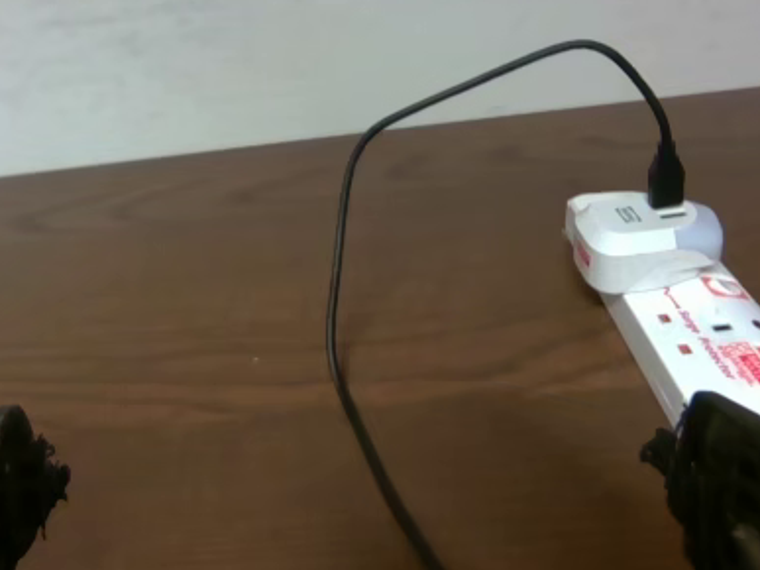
Taken left-right from the claw, the black plug is located 16.8 cm right.
Relative to the jaws, the side-to-side position of the white adapter block located at column 705, row 341 is 16.9 cm right.
Along the gripper's pointing direction, the black plug lies ahead of the fingertips by 24.4 cm.
Looking down the gripper's axis, the fingertips are behind the white adapter block located at column 705, row 341 by 17.8 cm.
